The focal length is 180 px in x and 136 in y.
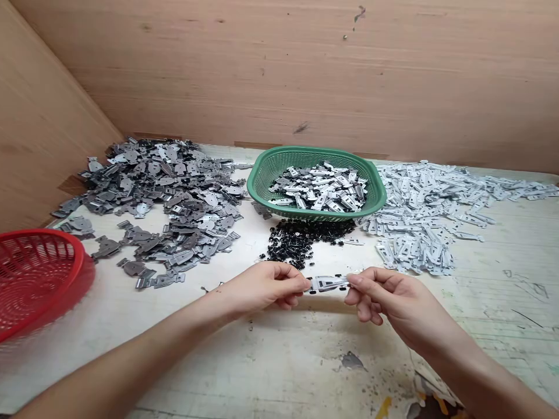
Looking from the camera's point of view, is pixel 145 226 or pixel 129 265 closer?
pixel 129 265

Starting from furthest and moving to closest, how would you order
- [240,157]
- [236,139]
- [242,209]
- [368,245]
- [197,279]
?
[240,157] → [236,139] → [242,209] → [368,245] → [197,279]

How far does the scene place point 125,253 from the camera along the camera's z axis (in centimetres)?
32.8

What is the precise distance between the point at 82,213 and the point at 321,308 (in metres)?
0.514

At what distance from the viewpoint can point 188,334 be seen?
18.1 centimetres

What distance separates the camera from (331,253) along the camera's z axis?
0.341m

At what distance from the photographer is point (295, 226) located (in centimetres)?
37.8

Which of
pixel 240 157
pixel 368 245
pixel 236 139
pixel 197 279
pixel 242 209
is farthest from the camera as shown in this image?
pixel 240 157

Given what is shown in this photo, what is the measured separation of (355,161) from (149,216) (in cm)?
49.4

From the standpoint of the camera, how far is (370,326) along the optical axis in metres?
0.263

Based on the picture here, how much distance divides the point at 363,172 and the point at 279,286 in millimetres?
376

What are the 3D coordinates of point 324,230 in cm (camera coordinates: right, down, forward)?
(8.9, 5.4, 36.1)

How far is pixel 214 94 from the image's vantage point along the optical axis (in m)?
0.354

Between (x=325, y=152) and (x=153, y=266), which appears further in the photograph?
(x=325, y=152)

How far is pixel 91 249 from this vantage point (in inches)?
13.11

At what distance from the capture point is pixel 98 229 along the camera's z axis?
0.363 metres

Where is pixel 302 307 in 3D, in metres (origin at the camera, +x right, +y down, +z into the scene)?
(0.035, 0.196, 0.279)

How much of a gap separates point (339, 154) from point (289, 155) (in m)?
0.125

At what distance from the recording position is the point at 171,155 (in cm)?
42.7

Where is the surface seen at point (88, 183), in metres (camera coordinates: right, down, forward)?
(-0.414, -0.075, 0.400)

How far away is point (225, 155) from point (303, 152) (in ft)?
0.690

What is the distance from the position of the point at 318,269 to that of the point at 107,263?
1.195 ft

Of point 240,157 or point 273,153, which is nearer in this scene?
point 273,153
